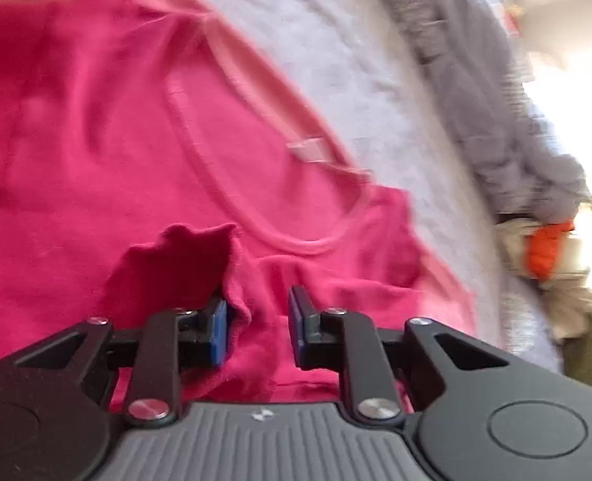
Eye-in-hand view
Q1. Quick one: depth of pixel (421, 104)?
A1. 67.9 centimetres.

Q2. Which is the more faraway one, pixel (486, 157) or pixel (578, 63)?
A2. Pixel (578, 63).

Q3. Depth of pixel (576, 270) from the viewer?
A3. 103.6 centimetres.

